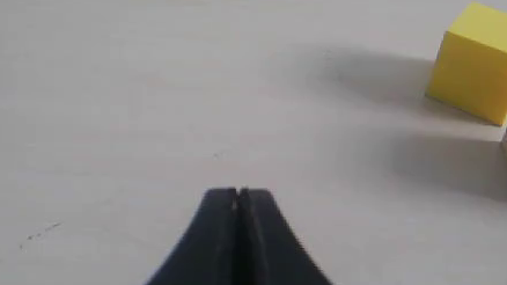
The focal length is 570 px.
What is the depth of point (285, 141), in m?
0.394
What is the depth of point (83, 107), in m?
0.409
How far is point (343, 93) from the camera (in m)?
0.444
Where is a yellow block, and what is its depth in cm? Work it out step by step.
Location: (486, 64)
Edges: (463, 111), (504, 13)
Span in the image = √((504 − 463)² + (111 − 13)²) = 106 px
True span ≈ 8.2 cm
Depth = focal length × true span / span in the image = 570 × 8.2 / 106 = 44.1 cm
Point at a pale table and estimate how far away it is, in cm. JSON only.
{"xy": [100, 117], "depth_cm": 40.1}
